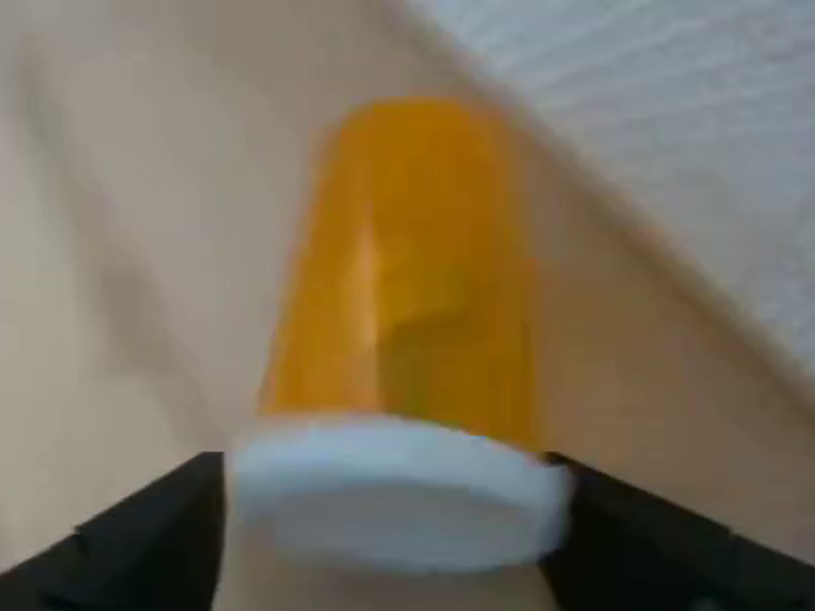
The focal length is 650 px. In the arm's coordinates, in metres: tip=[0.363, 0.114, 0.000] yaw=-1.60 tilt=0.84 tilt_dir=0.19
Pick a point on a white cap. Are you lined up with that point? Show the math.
White cap: at (382, 493)
Going straight down, the gripper lands at: (373, 477)
Gap right in the image ≈ 0.004 m
Gap up in the image ≈ -0.010 m
Image right, in the arm's axes = (cos(yaw), sin(yaw)) = (cos(-1.60), sin(-1.60)) = (-0.029, -1.000)
Image up, in the arm's axes = (-sin(yaw), cos(yaw)) = (1.000, -0.029)
Move = gap right * image right + gap up * image up = 0.004 * (-0.029, -1.000) + (-0.010) * (1.000, -0.029) = (-0.010, -0.004) m
Goal = tip + move = (0.363, 0.114) + (-0.010, -0.004) = (0.353, 0.110) m
Distance to move = sqrt((-0.010)^2 + (-0.004)^2) = 0.011 m
Lined up (within 0.02 m)? 0.011 < 0.02, so yes
